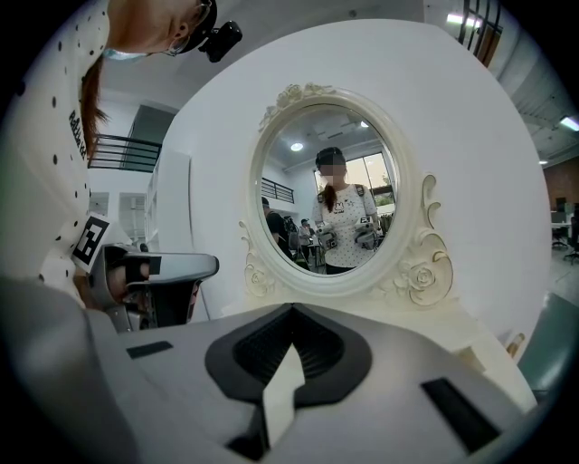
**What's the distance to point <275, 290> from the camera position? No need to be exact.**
18 inches.

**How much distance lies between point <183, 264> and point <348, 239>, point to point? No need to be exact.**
14 inches.

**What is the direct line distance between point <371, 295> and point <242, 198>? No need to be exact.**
22 inches.

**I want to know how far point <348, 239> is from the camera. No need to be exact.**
14 inches.

